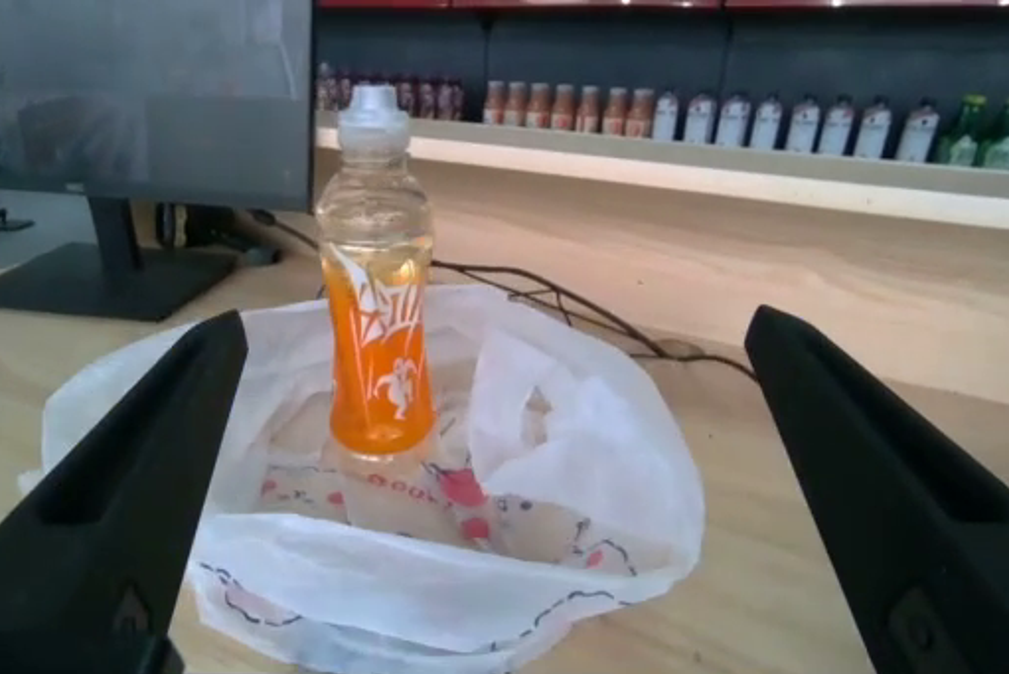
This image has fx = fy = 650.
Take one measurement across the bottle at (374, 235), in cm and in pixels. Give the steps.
Real size: about 22.1 cm
Endpoints: (365, 87), (390, 462)
Apparent size = sqrt((390 - 365)^2 + (462 - 87)^2) = 376 px
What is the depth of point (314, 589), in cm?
27.8
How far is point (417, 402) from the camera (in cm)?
40.9
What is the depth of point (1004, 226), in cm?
39.9
